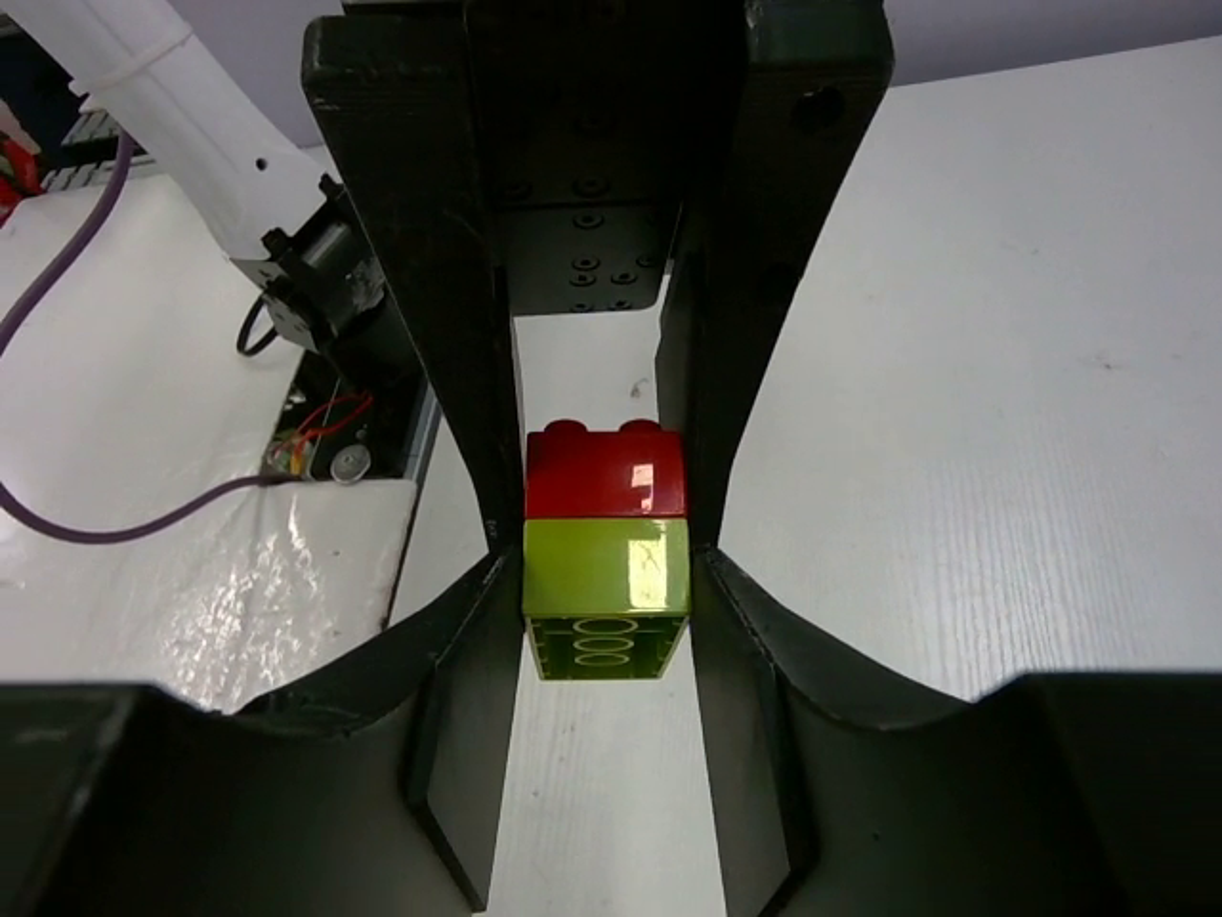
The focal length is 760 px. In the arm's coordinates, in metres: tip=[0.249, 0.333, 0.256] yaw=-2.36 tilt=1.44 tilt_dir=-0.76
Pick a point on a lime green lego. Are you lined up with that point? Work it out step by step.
Lime green lego: at (606, 570)
Spot straight below the gripper: (604, 560)
Offset right in the picture ≈ 0.001 m
Offset up in the picture ≈ -0.004 m
Picture right, in the arm's axes = (cos(yaw), sin(yaw)) = (cos(-2.36), sin(-2.36)) = (-0.710, -0.704)
Picture up, in the arm's axes = (-sin(yaw), cos(yaw)) = (0.704, -0.710)
Move = offset right * picture right + offset up * picture up = 0.001 * (-0.710, -0.704) + (-0.004) * (0.704, -0.710) = (-0.004, 0.002) m
Goal = tip + move = (0.249, 0.333) + (-0.004, 0.002) = (0.245, 0.335) m
Length of the move = sqrt((-0.004)^2 + 0.002^2) = 0.004 m
Lined up (within 0.02 m)? 0.004 < 0.02, so yes
